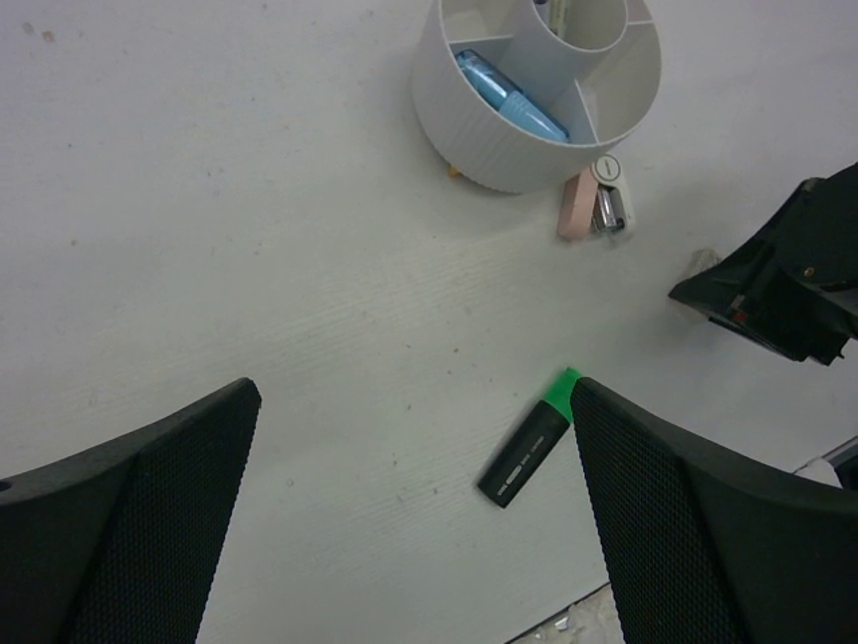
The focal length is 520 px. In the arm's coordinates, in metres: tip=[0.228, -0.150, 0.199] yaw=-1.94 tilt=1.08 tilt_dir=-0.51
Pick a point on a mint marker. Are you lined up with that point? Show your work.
Mint marker: pixel (546, 423)
Spot straight below the gripper: (340, 429)
Error right in the picture ≈ 0.135 m
Error up in the picture ≈ 0.005 m
Picture right, in the arm's axes = (cos(yaw), sin(yaw)) = (cos(-1.94), sin(-1.94)) = (-0.361, -0.933)
Picture up, in the arm's axes = (-sin(yaw), cos(yaw)) = (0.933, -0.361)
Move = error right × picture right + error up × picture up = 0.135 × (-0.361, -0.933) + 0.005 × (0.933, -0.361) = (-0.044, -0.128) m
Target = tip + move = (0.228, -0.150) + (-0.044, -0.128) = (0.184, -0.278) m
Length of the move = √((-0.044)² + (-0.128)²) = 0.135 m
Lined up (within 0.02 m)? 0.135 ≥ 0.02, so no
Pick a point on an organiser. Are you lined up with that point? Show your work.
Organiser: pixel (597, 47)
Spot straight below the gripper: (340, 429)
Error right in the picture ≈ 0.130 m
Error up in the picture ≈ 0.221 m
Picture right, in the arm's axes = (cos(yaw), sin(yaw)) = (cos(-1.94), sin(-1.94)) = (-0.361, -0.933)
Picture up, in the arm's axes = (-sin(yaw), cos(yaw)) = (0.933, -0.361)
Move = error right × picture right + error up × picture up = 0.130 × (-0.361, -0.933) + 0.221 × (0.933, -0.361) = (0.159, -0.201) m
Target = tip + move = (0.228, -0.150) + (0.159, -0.201) = (0.387, -0.351) m
Length of the move = √(0.159² + (-0.201)²) = 0.256 m
Lined up (within 0.02 m)? 0.256 ≥ 0.02, so no
